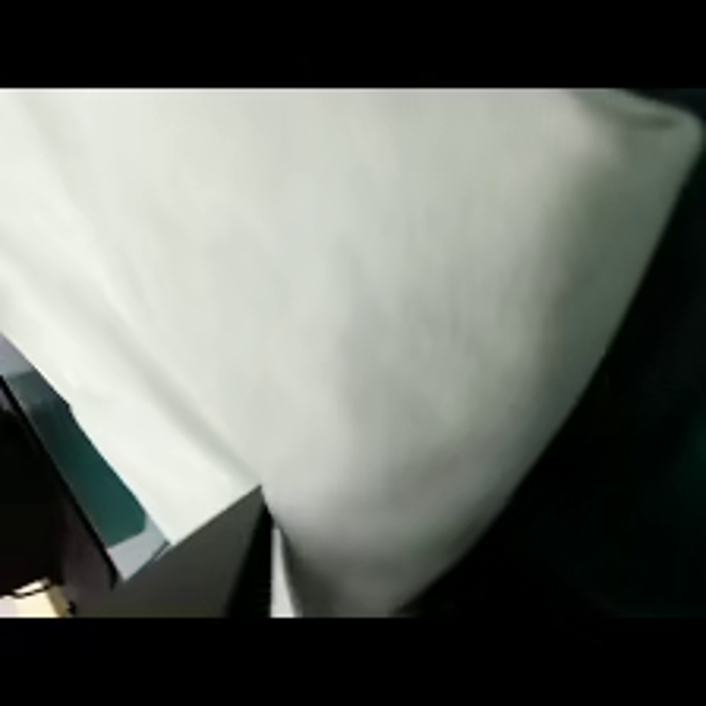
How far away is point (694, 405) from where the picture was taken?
11.4 cm

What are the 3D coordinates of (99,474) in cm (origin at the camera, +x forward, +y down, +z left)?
(42.5, 4.8, 12.2)

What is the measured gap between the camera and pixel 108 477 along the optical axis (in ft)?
1.347

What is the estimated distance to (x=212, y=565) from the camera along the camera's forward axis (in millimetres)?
121

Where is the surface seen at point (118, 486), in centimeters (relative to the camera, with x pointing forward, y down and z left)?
(40.1, 5.3, 10.4)

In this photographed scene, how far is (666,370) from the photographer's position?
116 millimetres

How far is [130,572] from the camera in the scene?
17.79 inches

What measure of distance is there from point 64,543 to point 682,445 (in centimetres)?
51.3

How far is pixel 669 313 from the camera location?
0.112 meters

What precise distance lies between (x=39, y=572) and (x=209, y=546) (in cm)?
50.6

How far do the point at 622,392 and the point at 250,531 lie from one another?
0.071 m

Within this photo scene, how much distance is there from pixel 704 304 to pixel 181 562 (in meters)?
0.091

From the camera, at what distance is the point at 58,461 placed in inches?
19.65

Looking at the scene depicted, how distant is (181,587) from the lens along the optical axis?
113mm

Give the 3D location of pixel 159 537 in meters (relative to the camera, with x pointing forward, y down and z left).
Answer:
(0.376, 0.076, 0.077)

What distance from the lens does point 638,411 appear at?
0.123 meters
